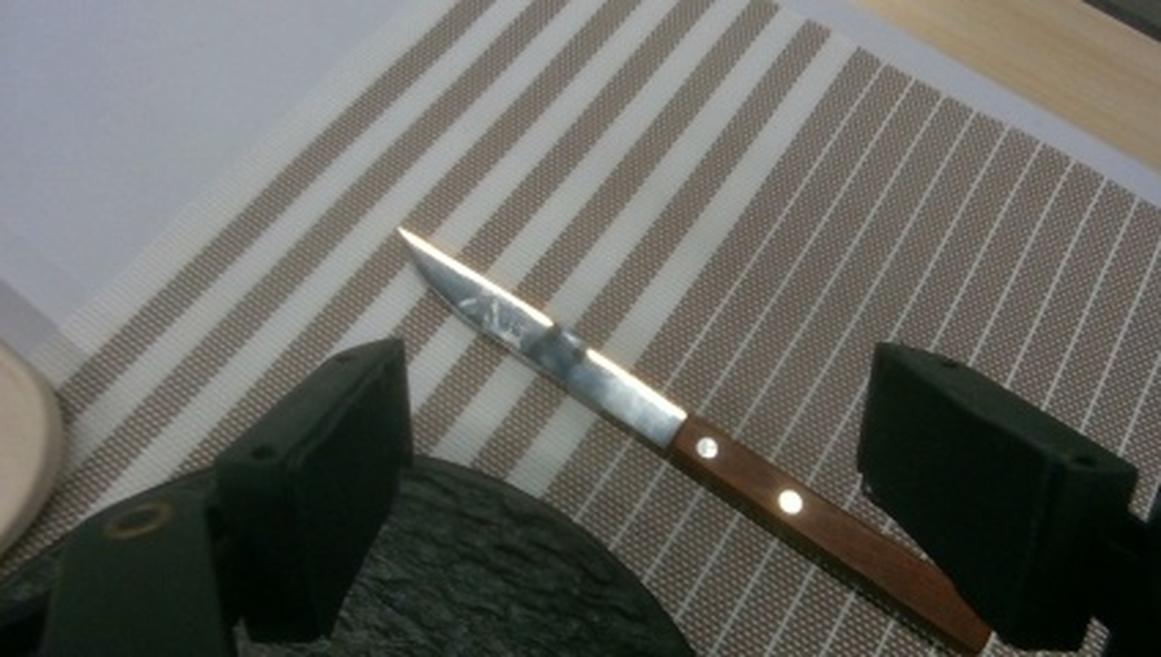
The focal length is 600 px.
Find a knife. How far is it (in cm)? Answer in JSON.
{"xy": [863, 557], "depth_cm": 16.0}
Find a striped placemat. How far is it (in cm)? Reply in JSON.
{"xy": [757, 206], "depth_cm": 21.0}
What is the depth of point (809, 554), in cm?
16.6
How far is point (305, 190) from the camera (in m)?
0.204
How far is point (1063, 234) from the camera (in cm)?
21.2
